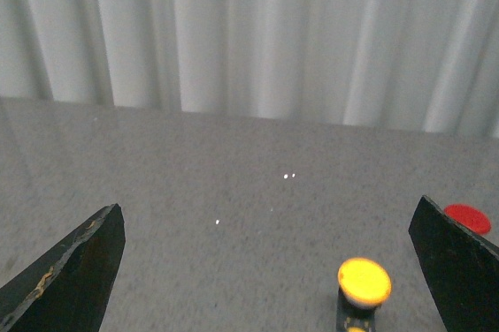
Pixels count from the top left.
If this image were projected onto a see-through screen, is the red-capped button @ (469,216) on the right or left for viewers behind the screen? left
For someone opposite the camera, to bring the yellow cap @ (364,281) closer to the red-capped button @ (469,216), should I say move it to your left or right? left
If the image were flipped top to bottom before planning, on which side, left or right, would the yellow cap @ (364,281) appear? right
